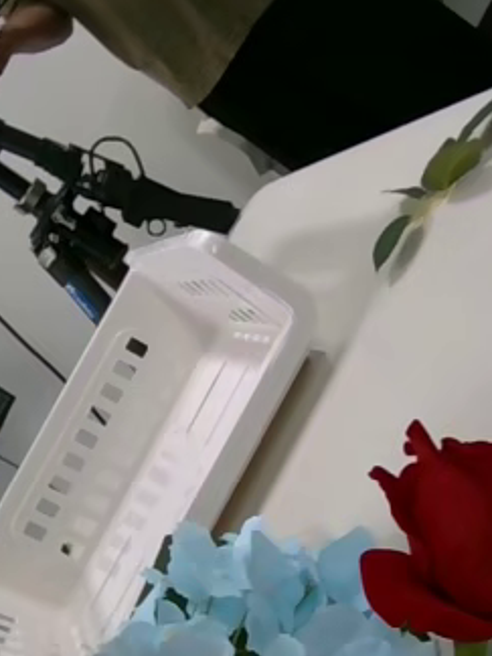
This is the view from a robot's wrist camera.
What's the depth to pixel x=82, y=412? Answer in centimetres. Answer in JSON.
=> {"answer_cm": 76.0}
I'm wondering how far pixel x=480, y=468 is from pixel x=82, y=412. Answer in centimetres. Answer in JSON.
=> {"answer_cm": 54.0}
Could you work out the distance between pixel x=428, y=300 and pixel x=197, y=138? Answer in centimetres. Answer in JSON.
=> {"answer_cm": 190.7}
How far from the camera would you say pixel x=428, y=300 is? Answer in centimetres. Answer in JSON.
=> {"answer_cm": 48.3}
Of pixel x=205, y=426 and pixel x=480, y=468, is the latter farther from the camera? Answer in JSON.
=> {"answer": false}
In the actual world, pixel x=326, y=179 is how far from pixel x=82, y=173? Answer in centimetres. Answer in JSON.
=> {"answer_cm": 34.7}
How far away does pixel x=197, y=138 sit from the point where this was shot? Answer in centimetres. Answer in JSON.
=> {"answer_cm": 229.9}
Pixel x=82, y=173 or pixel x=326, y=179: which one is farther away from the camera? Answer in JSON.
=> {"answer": "pixel x=82, y=173"}
